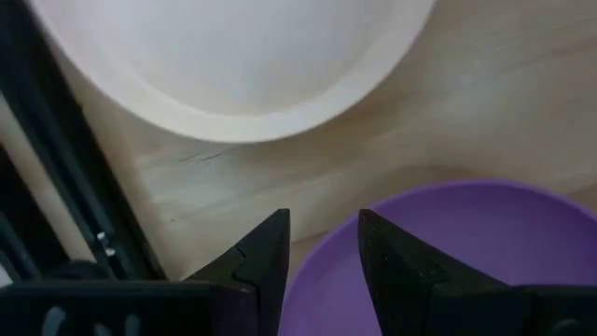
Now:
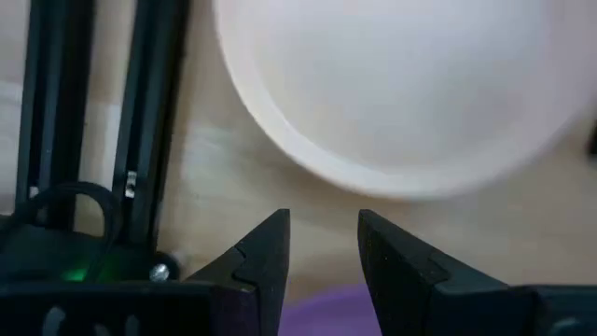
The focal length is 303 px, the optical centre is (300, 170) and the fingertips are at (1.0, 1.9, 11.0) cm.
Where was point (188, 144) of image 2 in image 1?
[135, 180]
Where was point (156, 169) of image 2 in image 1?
[120, 219]
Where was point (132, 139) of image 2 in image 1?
[81, 206]
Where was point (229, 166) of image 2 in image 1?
[183, 177]
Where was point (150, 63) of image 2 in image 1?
[49, 133]
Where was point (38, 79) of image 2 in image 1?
out of view
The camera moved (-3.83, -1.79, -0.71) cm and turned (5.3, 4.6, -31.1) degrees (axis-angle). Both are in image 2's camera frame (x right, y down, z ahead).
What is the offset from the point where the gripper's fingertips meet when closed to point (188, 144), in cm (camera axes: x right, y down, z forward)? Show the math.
Same point in image 1: (135, 180)
Lens distortion: small
Without the rotation = (135, 180) rotated by (-5.3, -4.6, 31.1) degrees = (116, 111)
Parallax in x = 116 - 188 = -72 px
Pixels from centre = 116 - 300 = -184 px
Depth = (focal length * move right - pixels from centre * move ahead) / parallax = (303 * (-3.83) - (-184) * (-0.71)) / (-72) = (-1160.49 - 130.64) / (-72) = -1291.13 / (-72) = 17.9 cm
Right of the camera = (x - centre x) * depth / focal length = (188 - 300) * 17.9 / 303 = -6.6 cm
Down from the camera = (y - centre y) * depth / focal length = (144 - 170) * 17.9 / 303 = -1.5 cm
From the fingertips = (right, down, depth) - fingertips = (-6.6, -1.5, 17.9) - (1.0, 1.9, 11.0) = (-7.6, -3.4, 6.9) cm
Would the fingertips close on that exact spot? no
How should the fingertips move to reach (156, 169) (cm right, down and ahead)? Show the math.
Same point in image 1: (120, 219)
Lens distortion: small
Without the rotation = (120, 219) rotated by (-5.3, -4.6, 31.1) degrees = (79, 137)
Parallax in x = 79 - 156 = -77 px
Pixels from centre = 79 - 300 = -221 px
Depth = (focal length * move right - pixels from centre * move ahead) / parallax = (303 * (-3.83) - (-221) * (-0.71)) / (-77) = (-1160.49 - 156.91) / (-77) = -1317.4 / (-77) = 17.1 cm
Right of the camera = (x - centre x) * depth / focal length = (156 - 300) * 17.1 / 303 = -8.1 cm
Down from the camera = (y - centre y) * depth / focal length = (169 - 170) * 17.1 / 303 = -0.1 cm
From the fingertips = (right, down, depth) - fingertips = (-8.1, -0.1, 17.1) - (1.0, 1.9, 11.0) = (-9.1, -2.0, 6.1) cm
Would the fingertips close on that exact spot? no
